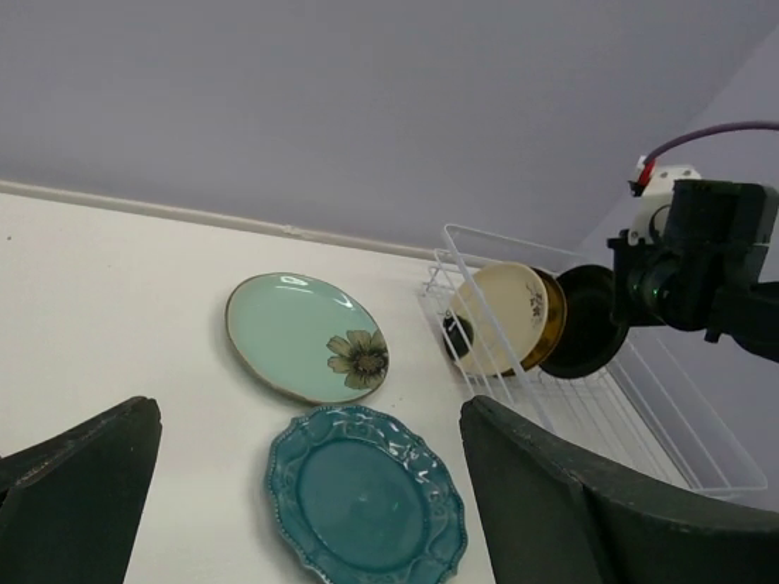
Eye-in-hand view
Prompt: Do you think the rack or the teal plate seen at (366,501) is closer to the camera?
Response: the teal plate

Prompt: Edge to edge, how wide is the teal plate seen at (366,501)?
Response: 19.5 cm

Prompt: Tell me the distance between the teal plate seen at (366,501) and the rack seen at (635,412).
Response: 53.2 cm

